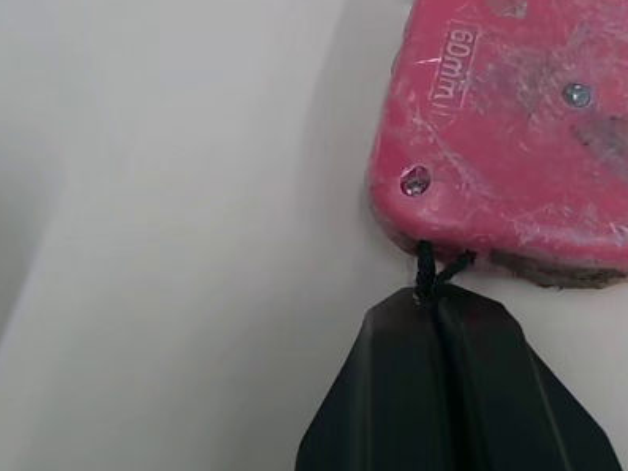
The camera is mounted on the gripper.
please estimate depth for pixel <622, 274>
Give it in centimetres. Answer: roughly 9.1cm
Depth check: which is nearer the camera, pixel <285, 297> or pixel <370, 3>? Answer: pixel <285, 297>
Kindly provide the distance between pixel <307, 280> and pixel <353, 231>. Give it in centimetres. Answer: roughly 1.2cm
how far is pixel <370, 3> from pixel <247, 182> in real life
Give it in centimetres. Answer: roughly 4.7cm
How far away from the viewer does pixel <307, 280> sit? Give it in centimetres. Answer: roughly 10.5cm
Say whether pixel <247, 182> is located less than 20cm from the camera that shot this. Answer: yep
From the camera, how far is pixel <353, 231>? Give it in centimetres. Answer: roughly 10.9cm
